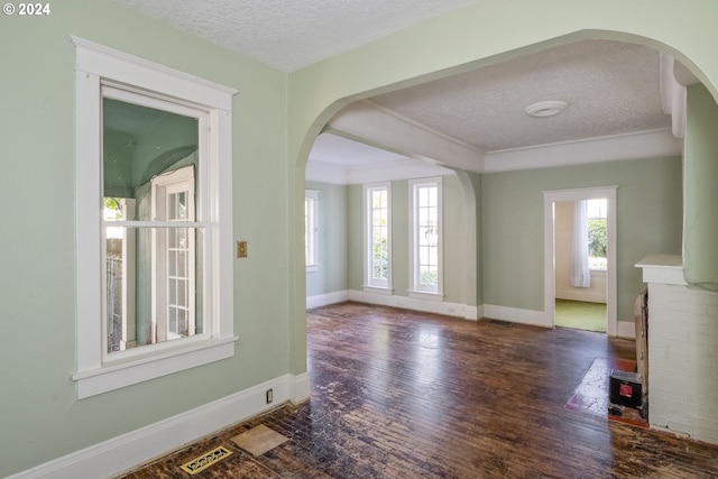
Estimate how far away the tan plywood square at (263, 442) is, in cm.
257.2
